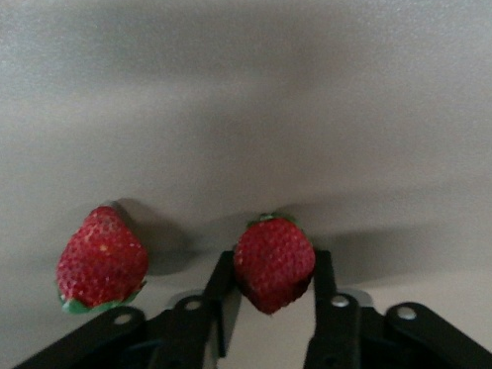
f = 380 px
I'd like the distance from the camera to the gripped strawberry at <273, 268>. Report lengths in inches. 5.4in
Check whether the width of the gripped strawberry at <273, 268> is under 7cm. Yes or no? yes
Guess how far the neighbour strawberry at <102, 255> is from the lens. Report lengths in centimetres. 13.8cm
